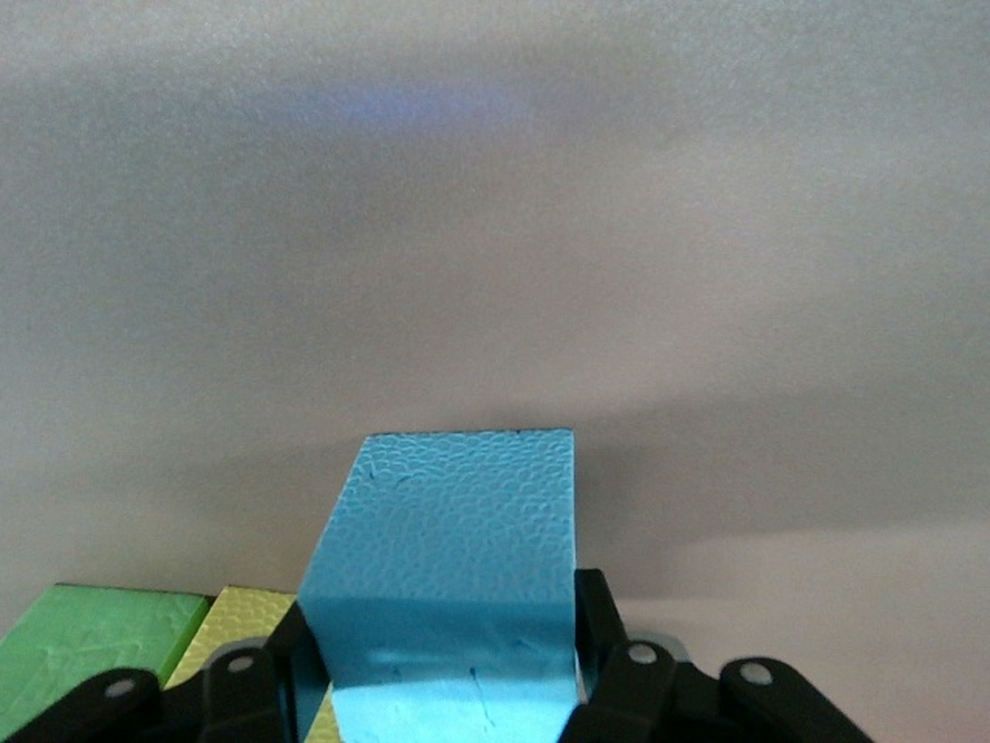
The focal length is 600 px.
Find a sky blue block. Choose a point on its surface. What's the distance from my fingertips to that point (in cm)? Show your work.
Where the fingertips would meet: pixel (458, 592), depth ≈ 16.4 cm
Sky blue block: pixel (438, 587), depth ≈ 12.5 cm
Forward = object depth - fingertip depth = 12.5 - 16.4 = -3.9 cm
Right of the fingertips ≈ -0.2 cm
Down from the fingertips ≈ -1.5 cm
Distance = sqrt(forward^2 + right^2 + down^2) = sqrt((-3.9)^2 + (-0.2)^2 + (-1.5)^2) = 4.2 cm
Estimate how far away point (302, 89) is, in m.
0.128
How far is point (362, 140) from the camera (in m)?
0.132
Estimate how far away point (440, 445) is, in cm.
16.4
